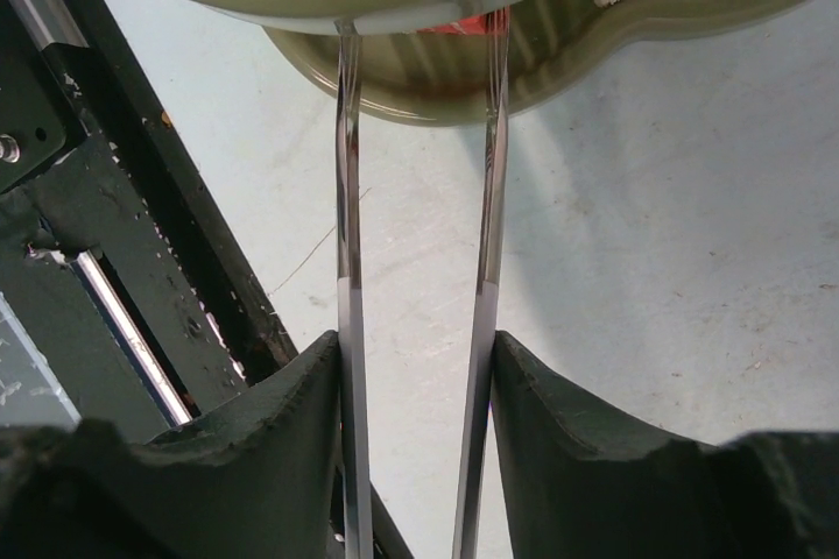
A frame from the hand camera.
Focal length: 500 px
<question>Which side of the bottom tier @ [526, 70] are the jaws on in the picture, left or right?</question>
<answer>Left.</answer>
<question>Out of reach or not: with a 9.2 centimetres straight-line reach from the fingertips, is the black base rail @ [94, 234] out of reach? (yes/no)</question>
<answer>Yes.</answer>
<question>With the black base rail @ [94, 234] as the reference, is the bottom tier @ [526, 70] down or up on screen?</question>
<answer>Up.</answer>
